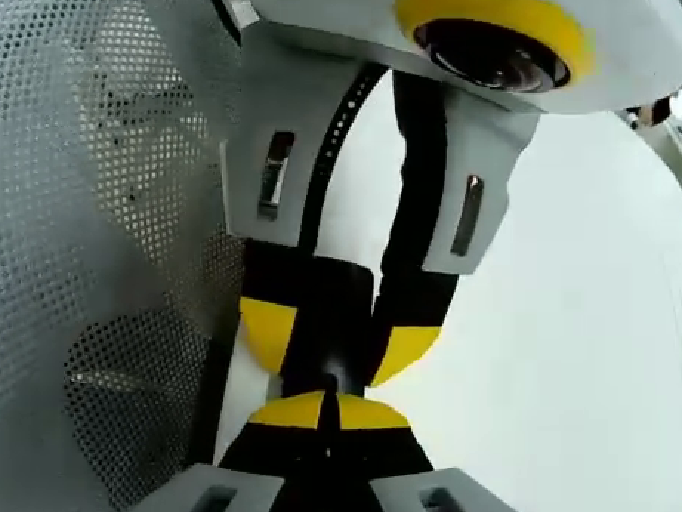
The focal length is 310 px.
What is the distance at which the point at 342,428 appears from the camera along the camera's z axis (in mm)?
80

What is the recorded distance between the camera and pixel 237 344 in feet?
0.465

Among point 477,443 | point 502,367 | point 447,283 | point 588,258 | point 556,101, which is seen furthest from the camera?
point 588,258

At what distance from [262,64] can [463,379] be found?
0.176 meters

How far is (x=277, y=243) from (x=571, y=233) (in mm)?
275

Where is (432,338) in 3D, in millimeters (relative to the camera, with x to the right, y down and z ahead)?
(37, 33, 119)

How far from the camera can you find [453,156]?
3.29 inches

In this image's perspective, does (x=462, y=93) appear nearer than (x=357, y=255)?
Yes

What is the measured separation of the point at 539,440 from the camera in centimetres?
14.9

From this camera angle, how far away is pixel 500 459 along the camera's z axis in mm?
141

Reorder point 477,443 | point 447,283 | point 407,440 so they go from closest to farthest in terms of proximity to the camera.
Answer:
point 407,440 → point 447,283 → point 477,443

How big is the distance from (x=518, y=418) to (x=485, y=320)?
0.070 m

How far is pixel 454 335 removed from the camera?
0.170 meters

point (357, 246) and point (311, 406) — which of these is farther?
point (357, 246)

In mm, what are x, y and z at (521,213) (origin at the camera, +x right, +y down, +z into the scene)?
(150, -33, 227)

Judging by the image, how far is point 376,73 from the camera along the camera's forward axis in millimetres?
77

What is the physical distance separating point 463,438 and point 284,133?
0.173 m

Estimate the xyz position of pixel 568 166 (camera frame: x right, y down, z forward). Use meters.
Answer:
(0.272, -0.101, 0.286)

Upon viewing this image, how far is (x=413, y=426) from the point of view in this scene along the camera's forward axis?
0.471 ft

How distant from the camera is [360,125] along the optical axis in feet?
0.740

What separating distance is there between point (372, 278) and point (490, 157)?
0.283ft
